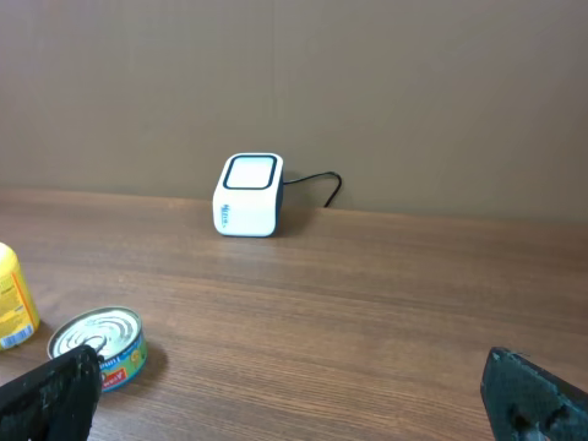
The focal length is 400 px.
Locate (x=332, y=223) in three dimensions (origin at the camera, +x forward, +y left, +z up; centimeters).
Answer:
(59.0, -5.7, -0.4)

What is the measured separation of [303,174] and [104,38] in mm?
387

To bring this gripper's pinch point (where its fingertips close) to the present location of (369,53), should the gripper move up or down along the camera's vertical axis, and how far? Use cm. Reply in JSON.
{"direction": "up", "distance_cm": 26.6}

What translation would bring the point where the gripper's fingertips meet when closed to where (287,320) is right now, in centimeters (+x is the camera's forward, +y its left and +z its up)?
(30.0, 0.6, -6.5)

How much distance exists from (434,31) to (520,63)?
11.7 centimetres

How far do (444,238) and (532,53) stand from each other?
259 mm

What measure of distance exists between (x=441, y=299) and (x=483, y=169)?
25.3 cm

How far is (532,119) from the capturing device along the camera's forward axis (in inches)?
20.96

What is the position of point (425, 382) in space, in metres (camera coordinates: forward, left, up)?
(0.320, -0.106, -0.131)

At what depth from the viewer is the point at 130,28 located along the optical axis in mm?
614

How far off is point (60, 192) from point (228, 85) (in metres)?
0.408

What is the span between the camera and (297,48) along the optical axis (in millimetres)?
567

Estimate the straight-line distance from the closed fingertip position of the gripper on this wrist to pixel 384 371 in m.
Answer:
0.265

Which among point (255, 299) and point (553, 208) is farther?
point (553, 208)

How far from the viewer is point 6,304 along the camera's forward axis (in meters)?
0.354

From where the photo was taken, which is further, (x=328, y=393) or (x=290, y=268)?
(x=290, y=268)

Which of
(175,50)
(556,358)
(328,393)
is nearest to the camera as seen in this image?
(328,393)

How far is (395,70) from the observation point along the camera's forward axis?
54.8 cm

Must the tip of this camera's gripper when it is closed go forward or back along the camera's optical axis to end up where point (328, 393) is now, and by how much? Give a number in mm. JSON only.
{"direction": "forward", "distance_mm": 218}

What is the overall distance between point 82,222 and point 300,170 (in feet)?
1.177

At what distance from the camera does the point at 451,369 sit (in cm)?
33.1

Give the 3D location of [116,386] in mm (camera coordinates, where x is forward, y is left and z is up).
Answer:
(322, 145, -136)

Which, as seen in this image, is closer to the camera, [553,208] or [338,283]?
[338,283]

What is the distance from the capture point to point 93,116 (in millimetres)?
698

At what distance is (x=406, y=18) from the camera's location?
51.8 centimetres

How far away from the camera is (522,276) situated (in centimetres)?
45.1

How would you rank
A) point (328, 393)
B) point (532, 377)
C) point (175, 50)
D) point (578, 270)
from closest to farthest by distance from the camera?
point (532, 377) < point (328, 393) < point (578, 270) < point (175, 50)
